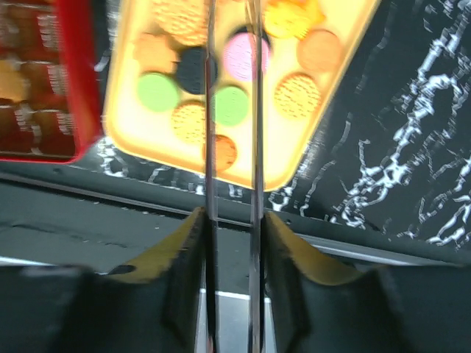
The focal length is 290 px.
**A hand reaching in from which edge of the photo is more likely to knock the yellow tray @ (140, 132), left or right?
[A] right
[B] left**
B

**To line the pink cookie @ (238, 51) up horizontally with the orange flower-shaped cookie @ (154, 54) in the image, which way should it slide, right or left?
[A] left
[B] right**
A

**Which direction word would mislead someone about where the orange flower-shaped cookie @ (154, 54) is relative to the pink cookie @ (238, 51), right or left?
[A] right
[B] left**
A

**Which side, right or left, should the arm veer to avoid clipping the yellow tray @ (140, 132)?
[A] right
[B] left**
A

